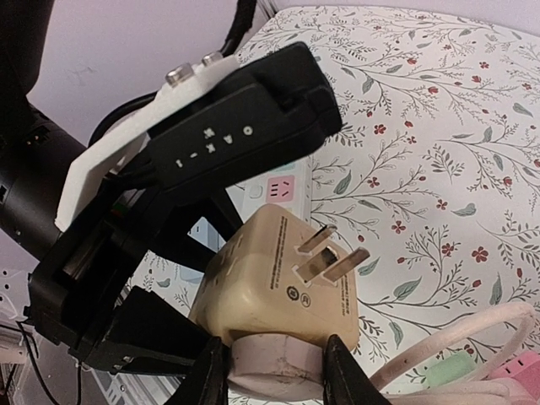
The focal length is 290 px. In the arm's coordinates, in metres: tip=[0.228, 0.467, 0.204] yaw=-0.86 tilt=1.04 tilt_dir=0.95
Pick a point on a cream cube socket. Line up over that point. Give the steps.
Cream cube socket: pixel (280, 278)
Where the gripper would land: (274, 349)
Offset right in the image ≈ 0.007 m
Offset up in the image ≈ 0.023 m
Image right, in the arm's axes = (cos(yaw), sin(yaw)) = (cos(-0.86), sin(-0.86)) = (0.652, -0.758)
Image up, in the arm's axes = (-sin(yaw), cos(yaw)) = (0.758, 0.652)
Move = offset right × image right + offset up × image up = 0.007 × (0.652, -0.758) + 0.023 × (0.758, 0.652) = (0.022, 0.010) m
Target = tip + move = (0.228, 0.467) + (0.022, 0.010) = (0.250, 0.477) m
Length of the move = √(0.022² + 0.010²) = 0.024 m
Lined up before the move (within 0.02 m)? 0.024 ≥ 0.02, so no
